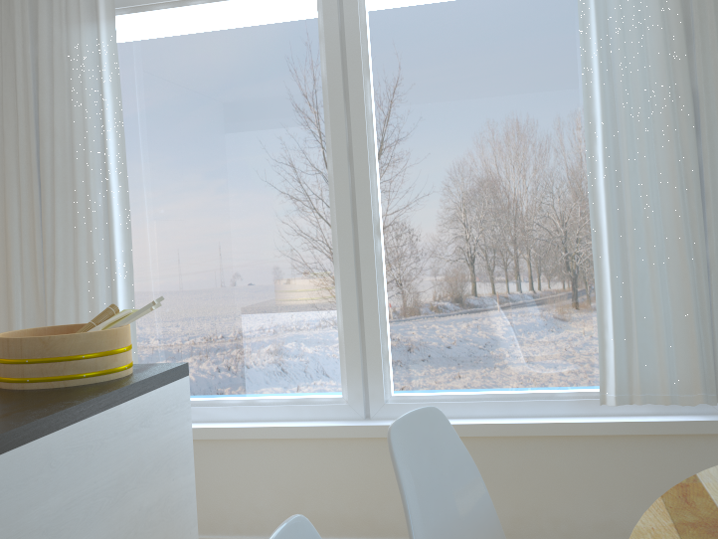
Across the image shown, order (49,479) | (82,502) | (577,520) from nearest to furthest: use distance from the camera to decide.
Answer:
(49,479) → (82,502) → (577,520)

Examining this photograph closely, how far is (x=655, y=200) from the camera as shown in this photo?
10.8ft

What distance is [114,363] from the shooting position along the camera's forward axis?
7.92ft

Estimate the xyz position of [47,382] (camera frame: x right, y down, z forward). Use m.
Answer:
(-0.82, 0.30, 2.31)

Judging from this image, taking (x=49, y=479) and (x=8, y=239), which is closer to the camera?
(x=49, y=479)

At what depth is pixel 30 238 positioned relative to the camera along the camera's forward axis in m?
3.83

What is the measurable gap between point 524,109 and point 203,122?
138 centimetres

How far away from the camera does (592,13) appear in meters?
3.34

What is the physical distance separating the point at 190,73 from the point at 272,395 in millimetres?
1456

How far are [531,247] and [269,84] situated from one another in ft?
4.29

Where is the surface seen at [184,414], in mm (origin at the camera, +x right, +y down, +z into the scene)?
(-521, 430, 2640)

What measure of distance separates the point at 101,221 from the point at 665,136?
91.5 inches

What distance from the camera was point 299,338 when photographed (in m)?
3.78

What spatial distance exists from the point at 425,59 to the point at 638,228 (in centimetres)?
109

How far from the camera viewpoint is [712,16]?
3239mm

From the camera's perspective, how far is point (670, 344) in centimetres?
329

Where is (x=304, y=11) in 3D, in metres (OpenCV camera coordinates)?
(-0.23, -1.11, 3.71)

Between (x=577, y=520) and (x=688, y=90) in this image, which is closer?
(x=688, y=90)

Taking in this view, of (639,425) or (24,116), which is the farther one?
(24,116)

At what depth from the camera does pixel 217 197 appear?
3.82 meters

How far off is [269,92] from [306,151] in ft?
1.02

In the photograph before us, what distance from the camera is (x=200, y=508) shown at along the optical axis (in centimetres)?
380

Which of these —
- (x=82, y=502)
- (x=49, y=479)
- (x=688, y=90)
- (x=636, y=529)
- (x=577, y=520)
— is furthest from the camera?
(x=577, y=520)
